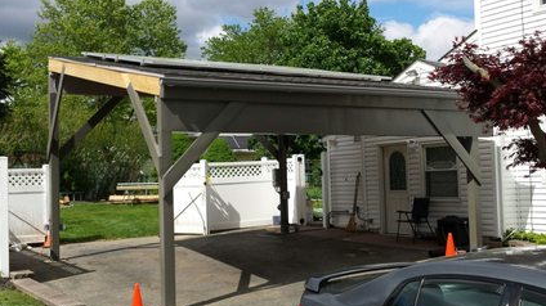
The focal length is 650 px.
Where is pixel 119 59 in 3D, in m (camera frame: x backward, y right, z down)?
(-11.86, -2.83, -1.72)

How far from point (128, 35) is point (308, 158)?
64.3ft

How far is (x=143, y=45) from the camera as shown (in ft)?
160

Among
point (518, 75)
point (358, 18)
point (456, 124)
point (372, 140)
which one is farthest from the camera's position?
point (358, 18)

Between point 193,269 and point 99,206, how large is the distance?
471 inches

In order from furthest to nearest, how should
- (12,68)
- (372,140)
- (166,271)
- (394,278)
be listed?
(12,68) > (372,140) > (166,271) > (394,278)

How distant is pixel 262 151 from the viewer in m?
41.2

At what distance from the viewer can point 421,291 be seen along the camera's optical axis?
359 centimetres

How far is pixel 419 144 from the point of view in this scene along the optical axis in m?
14.7

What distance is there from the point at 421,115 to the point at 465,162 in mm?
1153

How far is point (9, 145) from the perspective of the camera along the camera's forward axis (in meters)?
25.0

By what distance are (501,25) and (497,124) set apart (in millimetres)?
7403

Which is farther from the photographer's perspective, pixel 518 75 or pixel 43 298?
pixel 43 298

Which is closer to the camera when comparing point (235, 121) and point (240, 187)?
point (235, 121)

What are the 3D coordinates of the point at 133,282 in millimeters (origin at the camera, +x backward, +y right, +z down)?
(-10570, -2258, 2089)

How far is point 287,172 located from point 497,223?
264 inches

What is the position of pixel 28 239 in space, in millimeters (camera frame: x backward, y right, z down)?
(-14745, -5511, 1960)

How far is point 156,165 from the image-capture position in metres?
8.49

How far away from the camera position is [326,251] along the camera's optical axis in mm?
13274

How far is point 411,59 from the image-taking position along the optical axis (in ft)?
139

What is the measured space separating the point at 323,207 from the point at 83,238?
6.29 m

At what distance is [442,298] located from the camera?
3.46 metres
